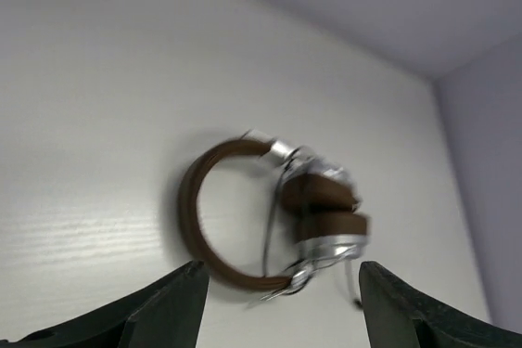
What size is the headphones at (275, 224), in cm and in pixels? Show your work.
True span ≈ 15.3 cm
Edge pixels: (228, 140), (308, 282)
Span in pixels = √((308 - 228)² + (282 - 140)²) = 163 px
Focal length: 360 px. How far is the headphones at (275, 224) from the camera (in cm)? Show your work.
Depth = focal length · true span / span in pixels = 360 · 15.3 / 163 = 33.8 cm
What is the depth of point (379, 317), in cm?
11.8
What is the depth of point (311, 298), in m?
0.402
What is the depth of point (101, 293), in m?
0.265
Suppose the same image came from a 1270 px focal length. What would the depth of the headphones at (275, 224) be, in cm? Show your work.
Depth = focal length · true span / span in pixels = 1270 · 15.3 / 163 = 119.2 cm
